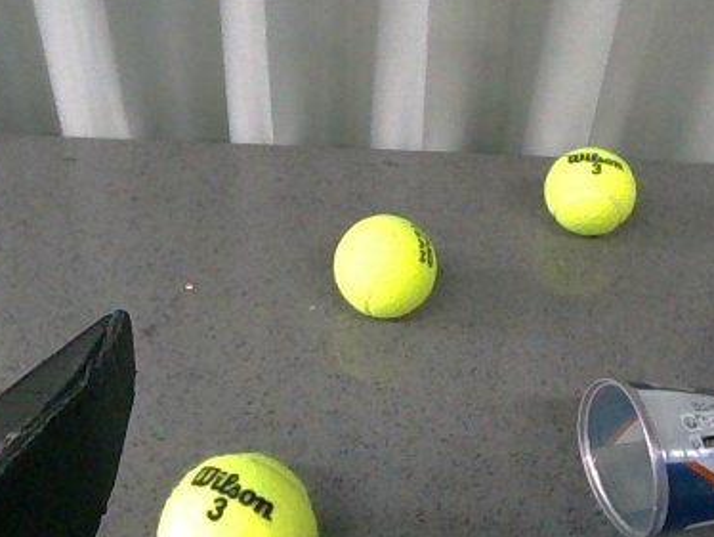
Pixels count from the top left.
How big a vertical shift, in the gripper's own frame, aims the gripper at the tennis ball located at (237,526), in mm?
I'd say 204 millimeters down.
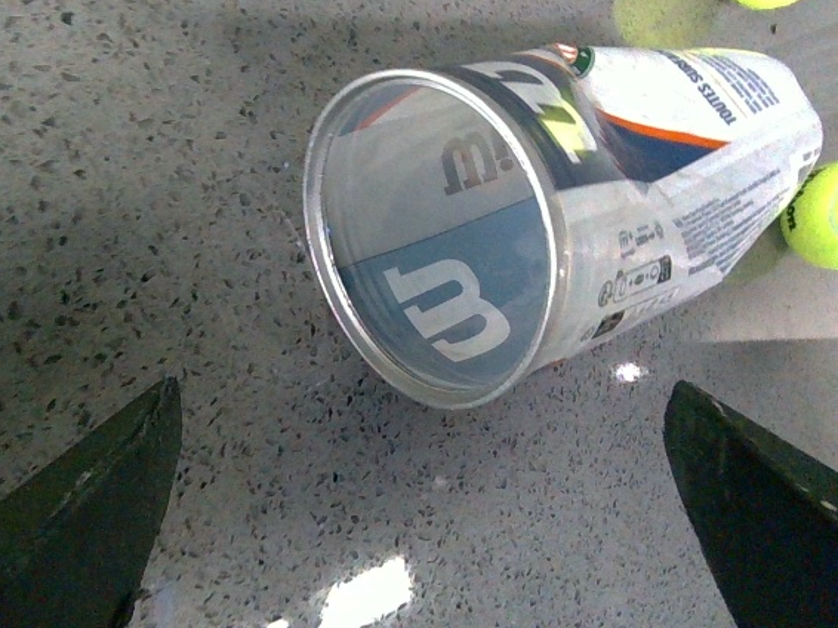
How big a vertical shift, in the gripper's own frame, aims the gripper at the can located at (573,243), in mm?
I'd say 20 millimeters up.
